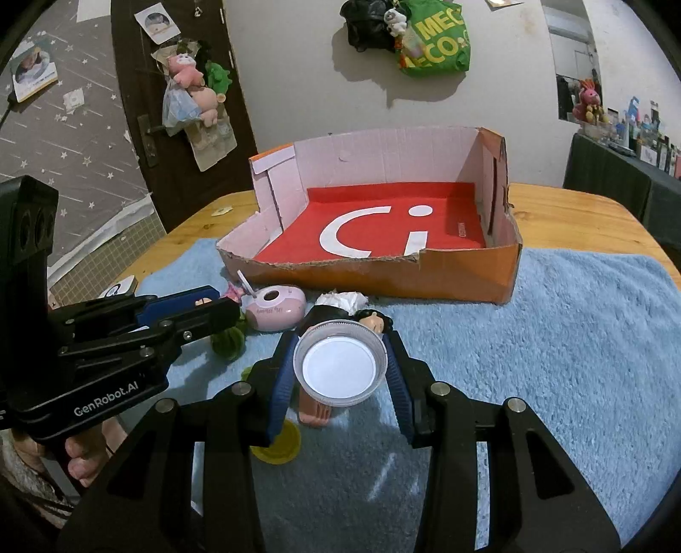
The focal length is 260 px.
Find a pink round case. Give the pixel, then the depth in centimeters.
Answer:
[275, 312], 19.9 centimeters

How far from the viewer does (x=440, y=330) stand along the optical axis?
17.7 centimetres

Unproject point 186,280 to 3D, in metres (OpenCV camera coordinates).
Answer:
(-0.205, 0.012, 0.313)

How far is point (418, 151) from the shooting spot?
0.321 meters

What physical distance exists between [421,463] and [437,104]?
4.391 feet

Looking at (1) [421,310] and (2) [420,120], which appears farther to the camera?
(2) [420,120]

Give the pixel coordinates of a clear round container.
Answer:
[339,368]

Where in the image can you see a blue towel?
(574,340)

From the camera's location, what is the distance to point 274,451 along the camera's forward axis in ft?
0.389

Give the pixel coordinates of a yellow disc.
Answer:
(279,446)

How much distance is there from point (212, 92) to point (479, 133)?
1.309 meters

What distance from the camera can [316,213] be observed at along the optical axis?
0.391 metres

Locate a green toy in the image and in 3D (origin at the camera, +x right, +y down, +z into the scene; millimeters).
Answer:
(228, 340), at (-85, 53, 186)

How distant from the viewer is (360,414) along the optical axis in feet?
0.458

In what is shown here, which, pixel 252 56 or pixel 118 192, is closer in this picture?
pixel 118 192

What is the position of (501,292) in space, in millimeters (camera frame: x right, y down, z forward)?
(125, 16, 173)

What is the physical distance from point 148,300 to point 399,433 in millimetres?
173

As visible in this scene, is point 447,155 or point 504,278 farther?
point 447,155

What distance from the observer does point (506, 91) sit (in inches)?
31.72

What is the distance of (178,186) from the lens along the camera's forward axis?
1057 mm

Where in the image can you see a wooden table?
(574, 212)

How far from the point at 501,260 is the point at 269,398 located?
16.4cm

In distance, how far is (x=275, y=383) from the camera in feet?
0.269
